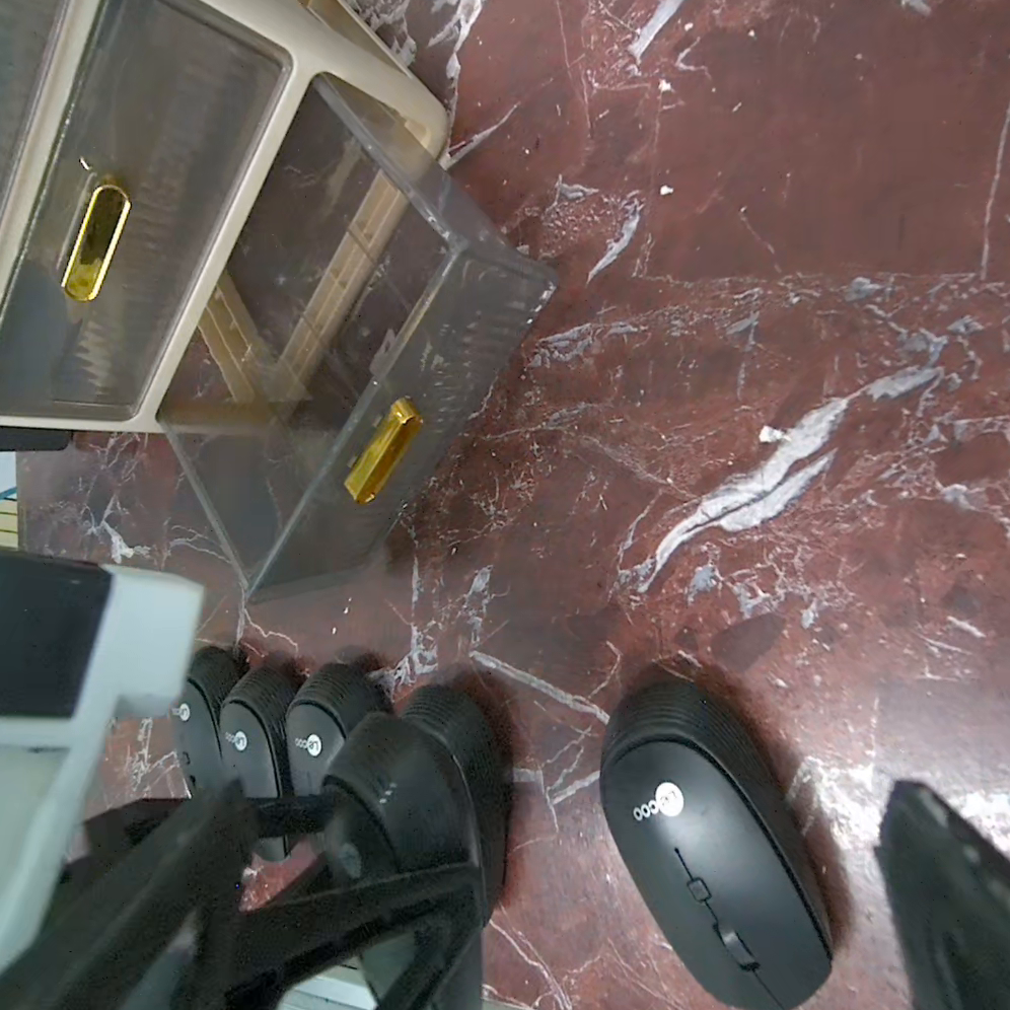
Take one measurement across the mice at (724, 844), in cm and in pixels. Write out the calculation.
True size ≈ 5.8 cm
Endpoints: (638, 888), (790, 811)
Size in pixels = √((790 - 638)² + (888 - 811)²) = 170 px
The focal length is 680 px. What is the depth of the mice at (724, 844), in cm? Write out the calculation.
Depth = focal length × true size / size in pixels = 680 × 5.8 / 170 = 23.2 cm
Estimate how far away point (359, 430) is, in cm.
27.6
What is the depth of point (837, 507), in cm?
23.1
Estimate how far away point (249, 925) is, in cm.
15.1
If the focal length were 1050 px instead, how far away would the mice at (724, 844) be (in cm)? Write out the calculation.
Depth = focal length × true size / size in pixels = 1050 × 5.8 / 170 = 35.8 cm
